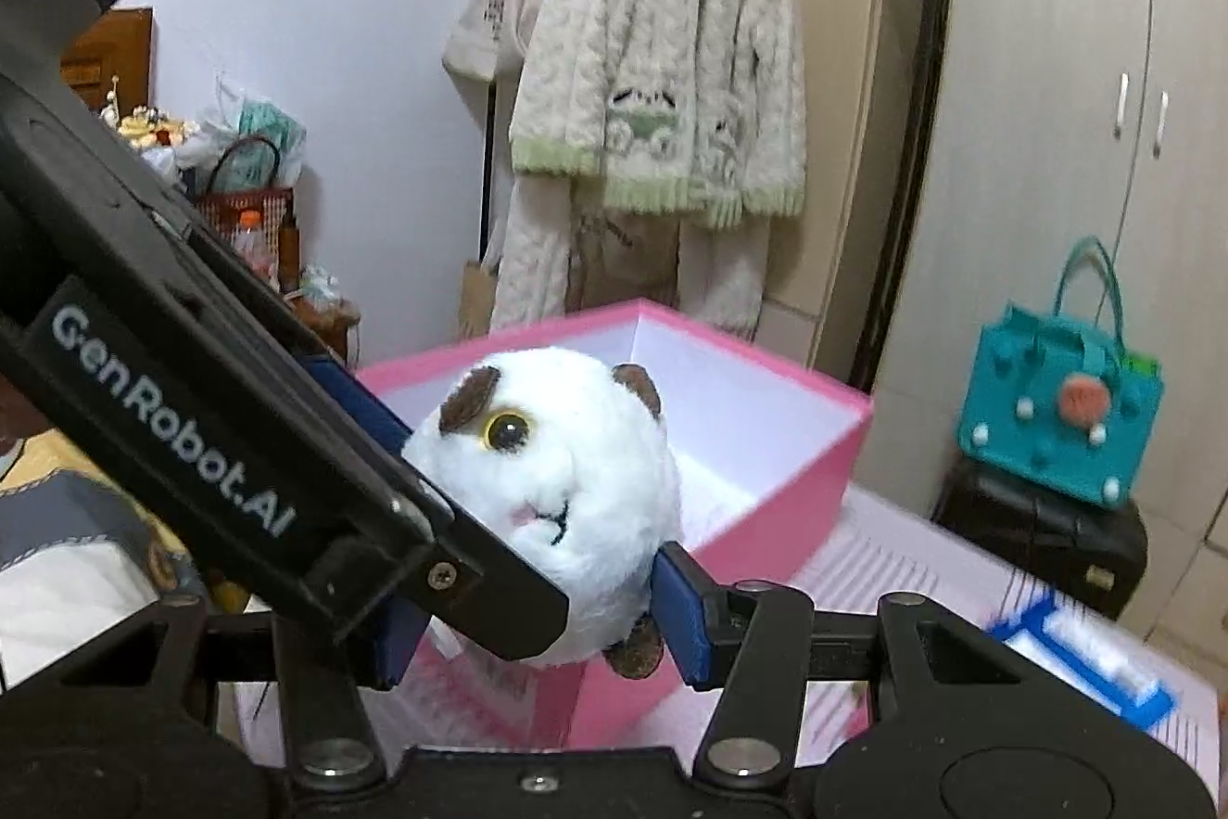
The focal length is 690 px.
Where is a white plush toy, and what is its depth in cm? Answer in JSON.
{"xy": [550, 502], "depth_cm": 13.5}
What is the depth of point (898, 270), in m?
1.075
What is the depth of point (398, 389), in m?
0.390
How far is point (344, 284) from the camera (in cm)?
152.6
